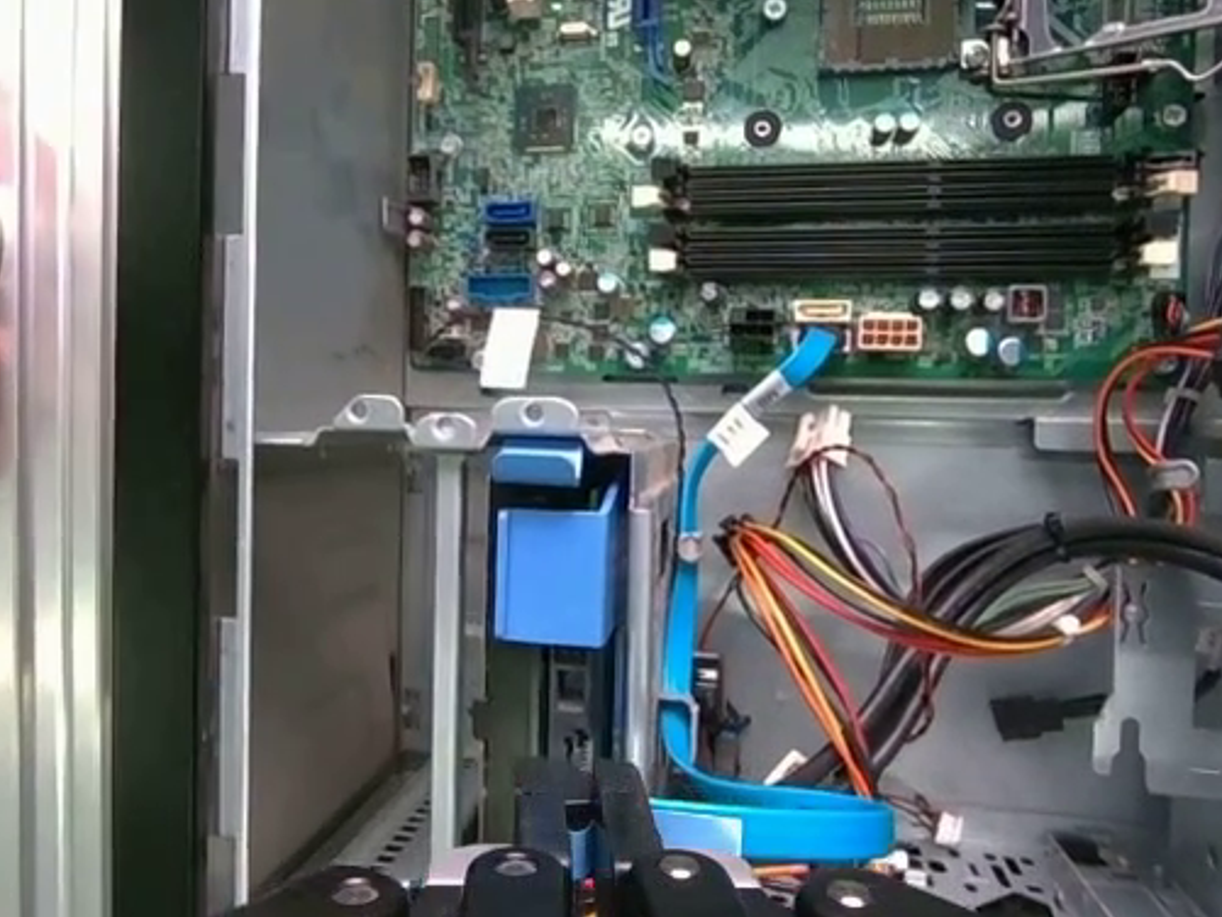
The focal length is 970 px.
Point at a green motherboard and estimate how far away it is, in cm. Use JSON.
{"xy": [618, 176], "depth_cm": 32.4}
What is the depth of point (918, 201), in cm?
29.8
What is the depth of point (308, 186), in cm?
27.2
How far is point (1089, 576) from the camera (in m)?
0.274
